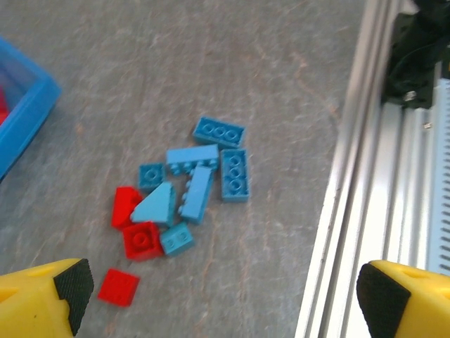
What is the separation between the fingertips and the light blue brick at pixel x=211, y=130? Roughly is fine.
=> Approx. 29 centimeters
